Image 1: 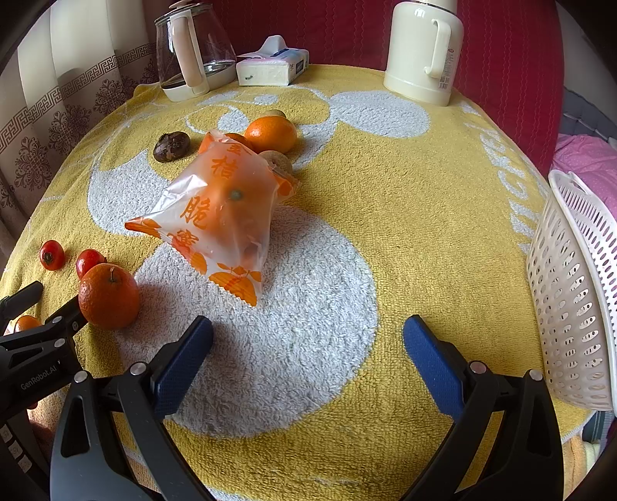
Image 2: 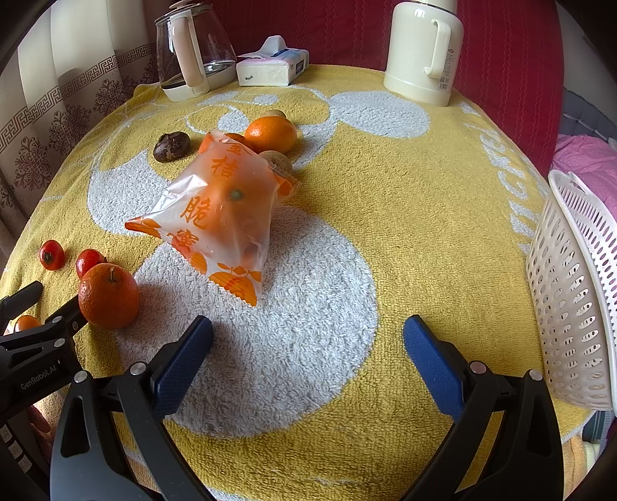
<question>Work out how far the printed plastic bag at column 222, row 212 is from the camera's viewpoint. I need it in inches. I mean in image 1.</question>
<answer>4.0 in</answer>
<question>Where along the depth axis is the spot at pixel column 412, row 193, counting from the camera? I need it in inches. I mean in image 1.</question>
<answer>6.4 in</answer>
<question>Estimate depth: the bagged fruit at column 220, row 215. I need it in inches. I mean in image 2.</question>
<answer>4.0 in</answer>
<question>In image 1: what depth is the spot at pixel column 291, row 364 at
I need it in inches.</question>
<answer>4.0 in</answer>
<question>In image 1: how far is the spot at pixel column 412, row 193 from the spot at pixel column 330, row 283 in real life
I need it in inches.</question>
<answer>3.9 in</answer>
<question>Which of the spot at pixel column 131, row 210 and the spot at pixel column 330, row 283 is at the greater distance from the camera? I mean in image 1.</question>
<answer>the spot at pixel column 131, row 210</answer>
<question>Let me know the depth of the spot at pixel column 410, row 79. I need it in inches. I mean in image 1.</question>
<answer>10.9 in</answer>
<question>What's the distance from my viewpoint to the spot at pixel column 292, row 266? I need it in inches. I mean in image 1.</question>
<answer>5.1 in</answer>
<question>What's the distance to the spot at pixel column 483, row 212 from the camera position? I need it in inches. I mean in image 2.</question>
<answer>6.1 in</answer>
